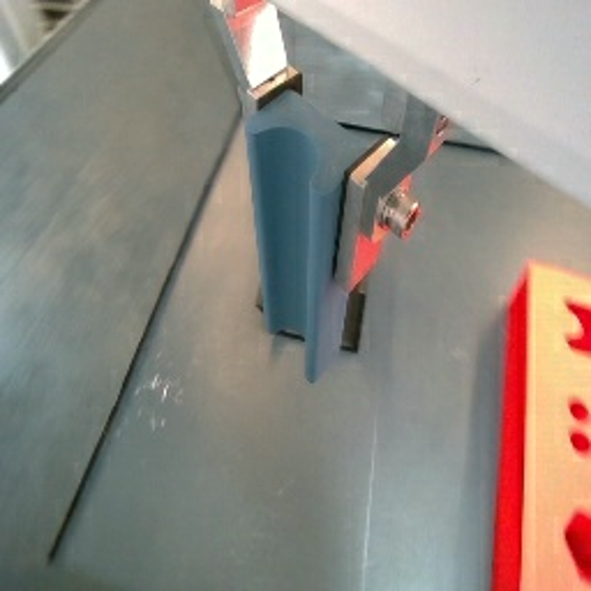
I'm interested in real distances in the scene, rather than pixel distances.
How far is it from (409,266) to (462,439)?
0.157 meters

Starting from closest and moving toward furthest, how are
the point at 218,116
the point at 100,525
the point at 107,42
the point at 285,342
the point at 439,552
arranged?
1. the point at 439,552
2. the point at 100,525
3. the point at 285,342
4. the point at 107,42
5. the point at 218,116

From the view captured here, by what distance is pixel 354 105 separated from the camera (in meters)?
0.536

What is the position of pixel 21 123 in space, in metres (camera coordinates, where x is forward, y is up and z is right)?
(0.354, 0.130, -0.264)

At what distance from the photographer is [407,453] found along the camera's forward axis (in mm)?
324

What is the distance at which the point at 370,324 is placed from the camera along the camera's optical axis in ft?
1.272

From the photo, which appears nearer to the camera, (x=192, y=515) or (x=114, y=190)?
(x=192, y=515)

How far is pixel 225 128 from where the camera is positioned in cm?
54.4

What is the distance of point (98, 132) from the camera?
40.5 cm

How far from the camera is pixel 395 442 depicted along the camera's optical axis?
329mm

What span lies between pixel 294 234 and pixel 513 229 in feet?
1.298

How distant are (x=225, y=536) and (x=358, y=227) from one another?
26.1 centimetres

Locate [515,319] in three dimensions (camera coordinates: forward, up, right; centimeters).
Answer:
(35.7, -1.6, 22.6)

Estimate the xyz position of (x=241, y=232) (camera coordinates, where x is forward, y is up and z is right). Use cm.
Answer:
(45.9, 6.3, -6.0)

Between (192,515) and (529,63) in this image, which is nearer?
(529,63)

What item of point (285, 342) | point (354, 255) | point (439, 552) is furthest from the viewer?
point (285, 342)

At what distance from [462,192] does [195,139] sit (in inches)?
14.34

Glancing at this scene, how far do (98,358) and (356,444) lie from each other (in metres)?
0.254

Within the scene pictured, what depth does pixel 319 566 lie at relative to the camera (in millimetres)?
287

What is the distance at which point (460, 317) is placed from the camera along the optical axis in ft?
1.268

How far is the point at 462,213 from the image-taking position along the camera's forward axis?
45.6 cm

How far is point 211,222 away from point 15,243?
0.210 meters

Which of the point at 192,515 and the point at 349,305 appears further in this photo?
the point at 349,305
